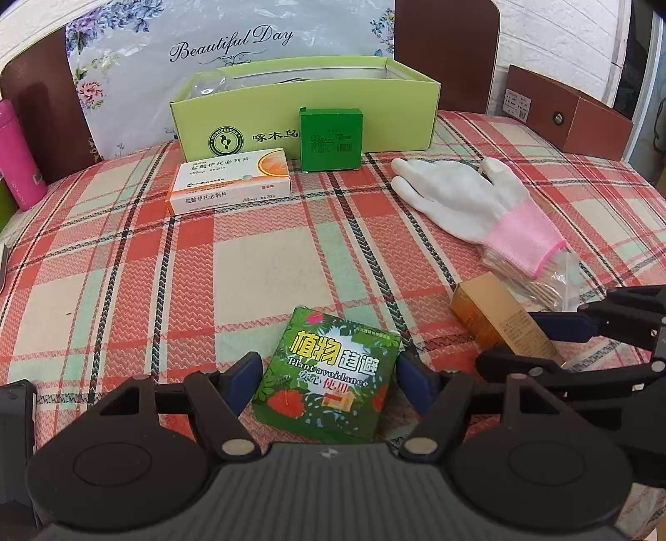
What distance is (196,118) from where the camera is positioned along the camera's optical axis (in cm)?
24.7

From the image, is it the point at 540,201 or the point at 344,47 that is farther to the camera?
the point at 344,47

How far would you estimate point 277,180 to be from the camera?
253 millimetres

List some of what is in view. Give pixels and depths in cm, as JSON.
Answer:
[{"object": "lime tray", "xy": [402, 114], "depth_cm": 28.9}, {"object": "green leaf-print box", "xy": [328, 375], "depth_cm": 14.3}]

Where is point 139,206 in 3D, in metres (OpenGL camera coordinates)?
(-0.192, 0.076, -0.266)

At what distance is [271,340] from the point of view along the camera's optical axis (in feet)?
0.584

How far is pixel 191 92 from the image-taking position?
0.940 ft

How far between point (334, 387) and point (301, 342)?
0.029 m

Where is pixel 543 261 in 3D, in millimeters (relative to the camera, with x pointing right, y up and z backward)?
(162, 15, -193)

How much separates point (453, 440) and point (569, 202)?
0.382m

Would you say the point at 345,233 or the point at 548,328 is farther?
the point at 345,233

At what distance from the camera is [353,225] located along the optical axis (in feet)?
0.795

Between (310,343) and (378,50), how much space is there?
44.1 centimetres

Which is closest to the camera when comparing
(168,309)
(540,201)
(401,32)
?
(168,309)

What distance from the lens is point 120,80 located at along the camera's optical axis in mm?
291

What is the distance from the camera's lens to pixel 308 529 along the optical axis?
3.8 centimetres

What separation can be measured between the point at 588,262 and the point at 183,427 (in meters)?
0.356

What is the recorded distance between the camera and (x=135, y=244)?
23.3 cm
